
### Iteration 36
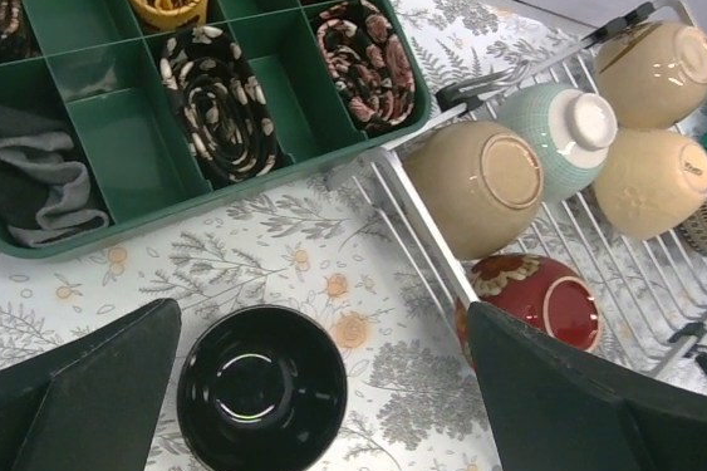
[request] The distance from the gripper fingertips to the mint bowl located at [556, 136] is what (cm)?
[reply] 34.2
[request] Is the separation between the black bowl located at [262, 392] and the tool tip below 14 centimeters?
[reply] No

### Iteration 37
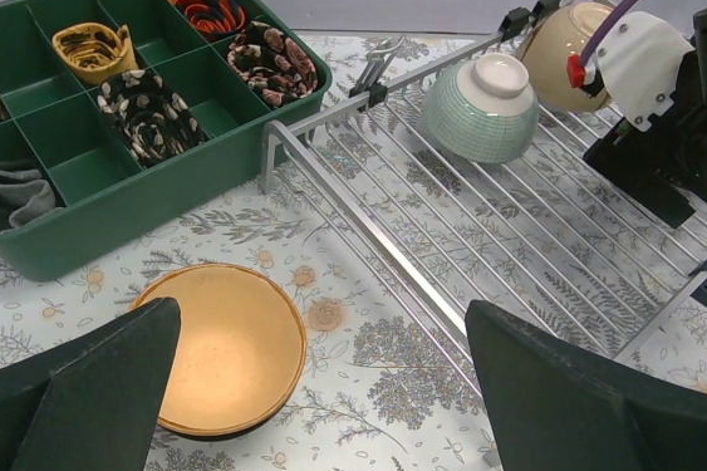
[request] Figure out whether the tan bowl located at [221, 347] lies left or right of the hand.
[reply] left

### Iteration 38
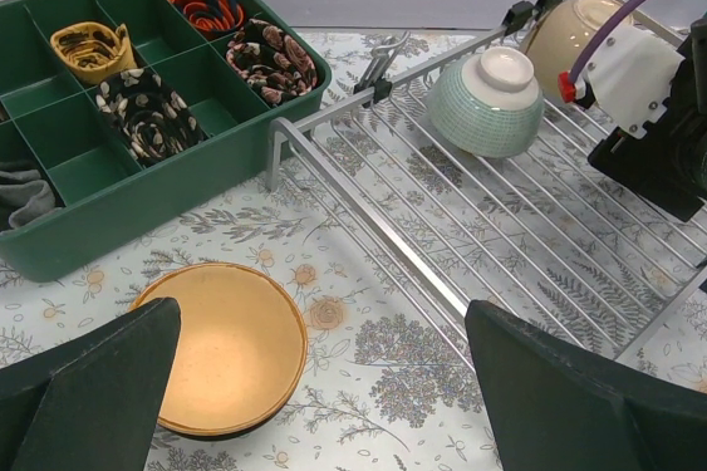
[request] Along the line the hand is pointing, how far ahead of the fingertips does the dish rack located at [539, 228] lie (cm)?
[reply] 23.8

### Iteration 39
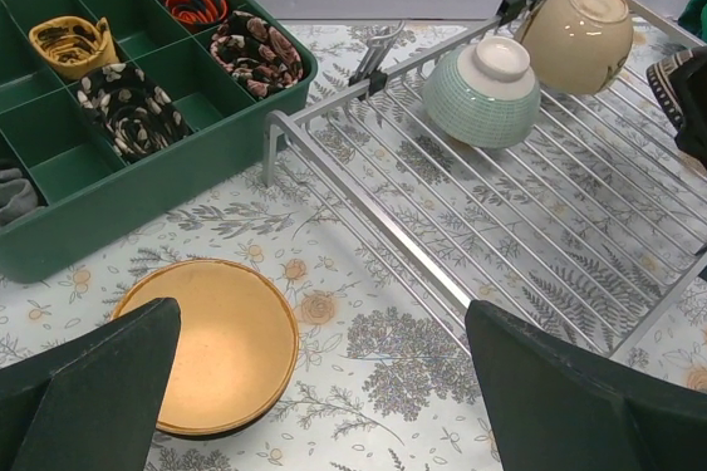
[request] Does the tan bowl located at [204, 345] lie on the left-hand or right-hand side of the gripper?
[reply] left
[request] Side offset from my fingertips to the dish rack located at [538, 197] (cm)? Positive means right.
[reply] 20.8

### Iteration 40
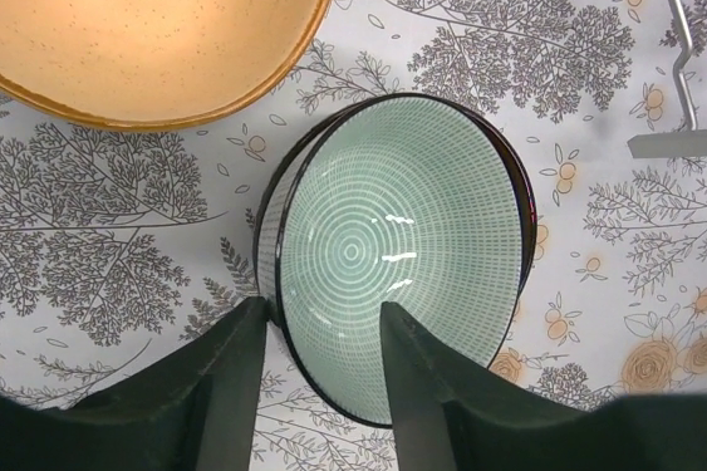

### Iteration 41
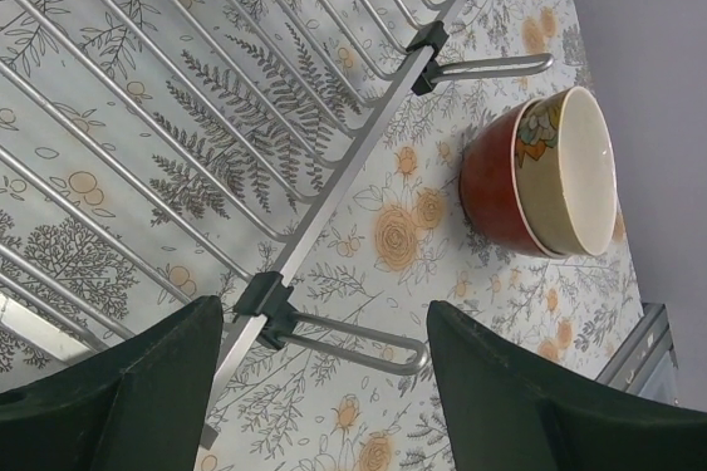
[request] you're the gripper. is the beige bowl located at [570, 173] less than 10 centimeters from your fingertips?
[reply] No
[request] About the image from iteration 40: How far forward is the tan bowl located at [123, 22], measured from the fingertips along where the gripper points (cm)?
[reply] 9.2
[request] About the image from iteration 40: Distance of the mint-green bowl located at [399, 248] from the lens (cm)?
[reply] 20.9
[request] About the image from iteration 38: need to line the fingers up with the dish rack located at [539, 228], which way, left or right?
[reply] right
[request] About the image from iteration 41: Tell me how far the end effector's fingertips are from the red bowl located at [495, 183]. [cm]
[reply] 22.3
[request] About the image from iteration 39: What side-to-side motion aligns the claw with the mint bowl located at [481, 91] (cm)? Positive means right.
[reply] 13.3
